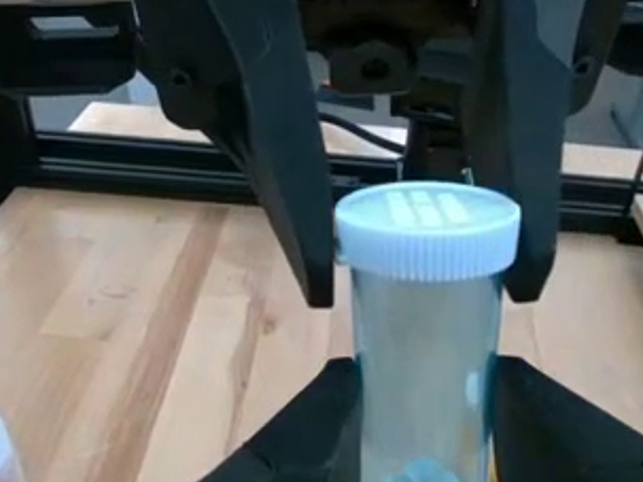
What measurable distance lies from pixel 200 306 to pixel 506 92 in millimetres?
390

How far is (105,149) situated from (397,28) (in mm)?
511

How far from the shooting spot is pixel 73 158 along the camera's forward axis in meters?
0.616

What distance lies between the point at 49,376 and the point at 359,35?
13.10 inches

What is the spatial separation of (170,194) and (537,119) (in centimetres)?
51.4

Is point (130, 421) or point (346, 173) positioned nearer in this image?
point (130, 421)

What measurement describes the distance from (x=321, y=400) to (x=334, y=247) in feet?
0.077

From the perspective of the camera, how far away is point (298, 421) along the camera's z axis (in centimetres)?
8.0

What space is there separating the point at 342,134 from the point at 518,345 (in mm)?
317

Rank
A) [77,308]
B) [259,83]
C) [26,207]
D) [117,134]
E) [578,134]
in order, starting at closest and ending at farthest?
[259,83] < [77,308] < [26,207] < [117,134] < [578,134]

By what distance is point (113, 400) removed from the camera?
0.402m

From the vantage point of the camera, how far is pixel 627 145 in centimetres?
279.7

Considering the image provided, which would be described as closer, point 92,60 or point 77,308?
point 92,60

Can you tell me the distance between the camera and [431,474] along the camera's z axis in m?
0.099

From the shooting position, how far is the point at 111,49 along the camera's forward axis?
169mm

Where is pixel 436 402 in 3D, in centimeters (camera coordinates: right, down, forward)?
(1.6, 2.3, 9.6)

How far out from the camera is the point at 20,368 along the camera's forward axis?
420 mm

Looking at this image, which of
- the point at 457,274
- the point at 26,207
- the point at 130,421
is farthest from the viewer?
the point at 26,207

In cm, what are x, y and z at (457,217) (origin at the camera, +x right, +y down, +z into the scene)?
(1.8, -0.3, 9.2)

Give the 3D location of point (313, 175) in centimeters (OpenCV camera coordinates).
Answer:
(-0.1, -1.0, 10.2)

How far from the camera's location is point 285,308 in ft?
1.574

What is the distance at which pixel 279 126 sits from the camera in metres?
0.106
